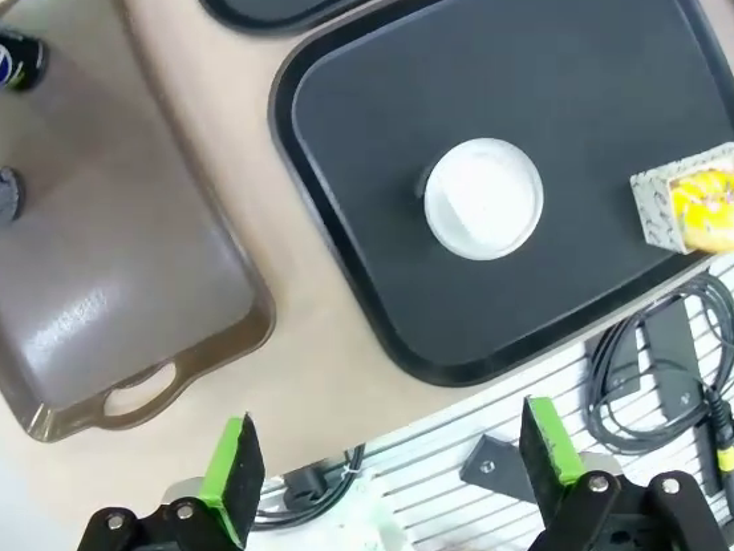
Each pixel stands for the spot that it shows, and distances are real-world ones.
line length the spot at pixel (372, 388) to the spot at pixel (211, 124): 223 millimeters
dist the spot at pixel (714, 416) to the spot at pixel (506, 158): 529 millimeters
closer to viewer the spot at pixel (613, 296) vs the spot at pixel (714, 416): the spot at pixel (613, 296)
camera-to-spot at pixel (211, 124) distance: 311 millimeters
